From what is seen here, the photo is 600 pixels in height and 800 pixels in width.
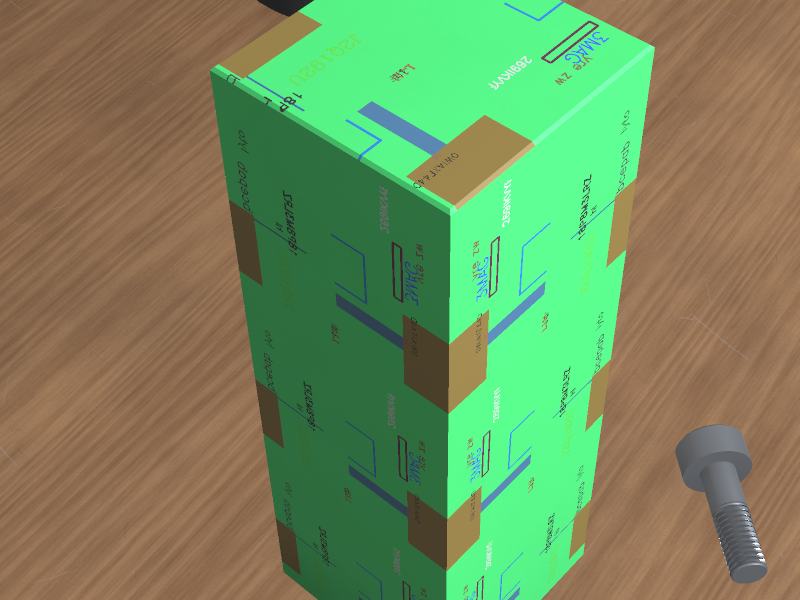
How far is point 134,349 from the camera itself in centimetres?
52.8

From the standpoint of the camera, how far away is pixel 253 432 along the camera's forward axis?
1.647 ft

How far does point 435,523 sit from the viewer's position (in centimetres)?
36.6

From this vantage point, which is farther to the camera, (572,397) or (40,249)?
(40,249)

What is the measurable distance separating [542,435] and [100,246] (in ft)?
0.80

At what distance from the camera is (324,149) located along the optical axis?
0.30 m

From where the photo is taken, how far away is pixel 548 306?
0.34 meters

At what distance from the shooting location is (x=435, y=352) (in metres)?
0.32

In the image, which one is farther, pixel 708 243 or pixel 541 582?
pixel 708 243

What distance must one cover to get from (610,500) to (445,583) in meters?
0.11

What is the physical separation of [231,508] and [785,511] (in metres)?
0.18

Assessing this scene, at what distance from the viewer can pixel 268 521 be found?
47.8 cm

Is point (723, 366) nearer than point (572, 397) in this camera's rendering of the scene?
No

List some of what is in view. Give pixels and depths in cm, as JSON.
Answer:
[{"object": "box", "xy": [432, 282], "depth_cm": 30.0}]

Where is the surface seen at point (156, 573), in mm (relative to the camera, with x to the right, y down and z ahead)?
(-78, 87, 465)

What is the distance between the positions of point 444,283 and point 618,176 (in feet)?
0.20

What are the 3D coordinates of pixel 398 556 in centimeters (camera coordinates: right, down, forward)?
(0.0, 6.9, 39.4)

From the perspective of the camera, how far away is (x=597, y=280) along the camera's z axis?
357 millimetres
